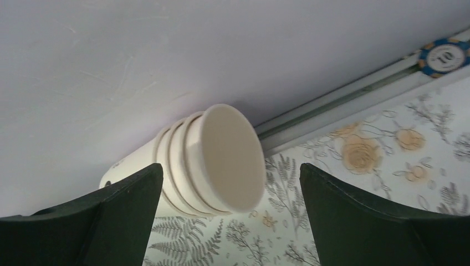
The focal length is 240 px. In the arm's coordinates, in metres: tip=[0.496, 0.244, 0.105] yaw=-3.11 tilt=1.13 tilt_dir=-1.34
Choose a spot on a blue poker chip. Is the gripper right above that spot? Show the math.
Blue poker chip: pixel (445, 55)
Going straight down, the gripper lands at: (264, 172)
Offset right in the picture ≈ 0.165 m
Offset up in the picture ≈ 0.109 m
Picture right, in the arm's axes = (cos(yaw), sin(yaw)) = (cos(-3.11), sin(-3.11)) = (-1.000, -0.032)
Picture up, in the arm's axes = (-sin(yaw), cos(yaw)) = (0.032, -1.000)
Move = offset right × picture right + offset up × picture up = 0.165 × (-1.000, -0.032) + 0.109 × (0.032, -1.000) = (-0.162, -0.114) m
New position = tip + move = (0.496, 0.244) + (-0.162, -0.114) = (0.334, 0.130) m
Length of the move = √((-0.162)² + (-0.114)²) = 0.198 m
Lined up (within 0.02 m)? 0.198 ≥ 0.02, so no
